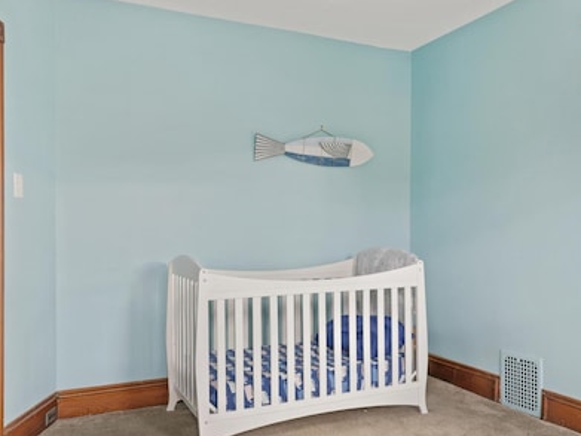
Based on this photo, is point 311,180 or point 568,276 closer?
point 568,276

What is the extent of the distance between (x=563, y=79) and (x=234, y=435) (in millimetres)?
2521

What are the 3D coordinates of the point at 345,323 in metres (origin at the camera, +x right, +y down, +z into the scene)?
(0.35, 0.67, 3.08)

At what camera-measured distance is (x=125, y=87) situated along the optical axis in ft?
9.52

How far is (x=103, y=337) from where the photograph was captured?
2.82 m

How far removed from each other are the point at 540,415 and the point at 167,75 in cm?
290

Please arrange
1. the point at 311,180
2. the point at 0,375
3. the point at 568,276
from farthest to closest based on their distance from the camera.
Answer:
the point at 311,180 > the point at 568,276 > the point at 0,375

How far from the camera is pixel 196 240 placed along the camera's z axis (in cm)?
306

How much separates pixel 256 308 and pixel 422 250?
170 centimetres

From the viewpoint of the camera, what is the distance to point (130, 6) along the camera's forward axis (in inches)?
115

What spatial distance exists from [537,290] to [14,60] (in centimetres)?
298

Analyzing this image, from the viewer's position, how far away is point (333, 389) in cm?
262

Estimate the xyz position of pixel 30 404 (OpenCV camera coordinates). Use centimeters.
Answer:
(-131, 94, 242)

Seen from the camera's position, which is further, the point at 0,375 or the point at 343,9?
the point at 343,9

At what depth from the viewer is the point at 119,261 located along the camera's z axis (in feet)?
9.41

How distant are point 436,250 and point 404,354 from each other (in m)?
1.00

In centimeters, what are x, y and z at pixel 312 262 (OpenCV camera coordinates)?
(16, 31, 340)

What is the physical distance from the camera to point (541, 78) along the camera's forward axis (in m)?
2.77

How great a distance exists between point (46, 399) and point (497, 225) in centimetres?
277

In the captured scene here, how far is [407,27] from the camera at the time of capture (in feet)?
10.9

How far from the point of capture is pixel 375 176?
364 cm

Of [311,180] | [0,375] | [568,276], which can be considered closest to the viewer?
[0,375]
